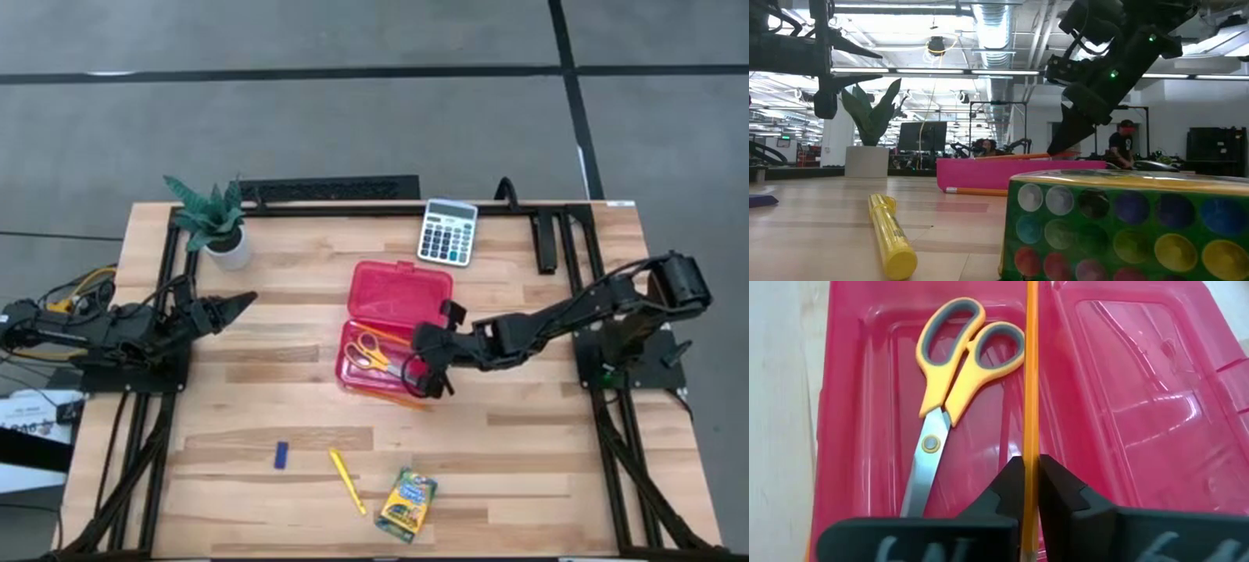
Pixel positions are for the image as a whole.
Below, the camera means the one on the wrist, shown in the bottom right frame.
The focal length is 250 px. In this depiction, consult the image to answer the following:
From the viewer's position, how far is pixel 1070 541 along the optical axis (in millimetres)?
65

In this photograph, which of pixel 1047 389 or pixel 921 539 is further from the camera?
pixel 1047 389

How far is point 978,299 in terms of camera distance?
0.650ft

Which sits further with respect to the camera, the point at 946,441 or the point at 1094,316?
the point at 1094,316

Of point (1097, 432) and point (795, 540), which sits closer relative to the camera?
point (795, 540)

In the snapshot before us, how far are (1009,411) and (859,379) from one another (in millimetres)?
106

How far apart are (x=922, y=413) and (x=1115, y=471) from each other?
14.1 cm

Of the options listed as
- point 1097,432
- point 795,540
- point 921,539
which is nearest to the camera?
point 921,539

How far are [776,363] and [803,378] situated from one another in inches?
0.88

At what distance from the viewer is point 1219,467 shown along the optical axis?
19.7 cm

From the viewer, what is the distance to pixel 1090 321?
22.7cm

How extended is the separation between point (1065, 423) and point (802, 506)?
0.17 metres

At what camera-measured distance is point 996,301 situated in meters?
0.20

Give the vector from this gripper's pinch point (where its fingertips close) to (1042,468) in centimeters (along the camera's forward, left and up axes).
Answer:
(-1.9, -0.5, 0.2)

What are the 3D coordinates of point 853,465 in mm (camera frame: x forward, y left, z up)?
(153, 89, -26)

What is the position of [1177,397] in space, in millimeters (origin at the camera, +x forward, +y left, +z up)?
(214, -152, 21)

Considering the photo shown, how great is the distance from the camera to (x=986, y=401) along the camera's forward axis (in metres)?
0.18

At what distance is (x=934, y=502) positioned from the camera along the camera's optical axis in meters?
0.15

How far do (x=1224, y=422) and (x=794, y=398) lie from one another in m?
0.33

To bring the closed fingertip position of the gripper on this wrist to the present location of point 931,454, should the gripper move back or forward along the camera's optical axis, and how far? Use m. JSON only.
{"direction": "forward", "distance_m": 0.045}

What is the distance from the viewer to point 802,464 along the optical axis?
153 millimetres

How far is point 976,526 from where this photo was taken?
35 millimetres

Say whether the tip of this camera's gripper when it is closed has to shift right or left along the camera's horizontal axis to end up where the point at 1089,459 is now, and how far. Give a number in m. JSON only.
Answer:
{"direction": "right", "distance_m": 0.054}

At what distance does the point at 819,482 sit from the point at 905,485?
48mm

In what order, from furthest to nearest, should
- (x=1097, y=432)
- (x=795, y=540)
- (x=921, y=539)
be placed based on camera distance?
1. (x=1097, y=432)
2. (x=795, y=540)
3. (x=921, y=539)

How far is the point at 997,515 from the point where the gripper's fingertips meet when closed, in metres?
0.05

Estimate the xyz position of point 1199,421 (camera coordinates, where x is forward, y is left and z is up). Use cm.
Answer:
(21.0, -16.8, 0.1)
